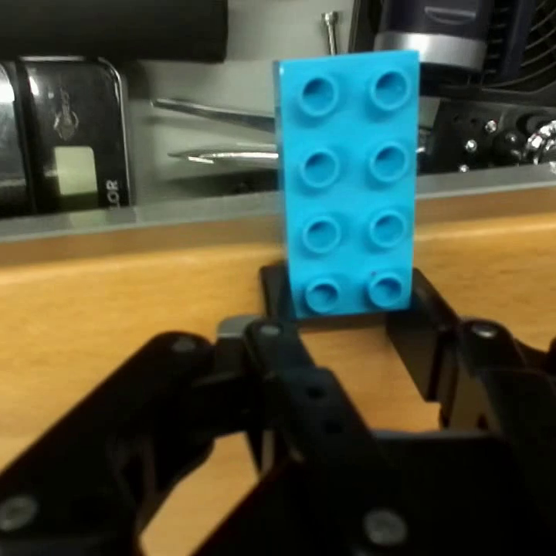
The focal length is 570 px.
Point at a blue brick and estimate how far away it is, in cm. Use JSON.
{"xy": [354, 186], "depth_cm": 14.3}
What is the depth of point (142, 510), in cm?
8.9
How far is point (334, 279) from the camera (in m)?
0.15
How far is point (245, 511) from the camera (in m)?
0.08
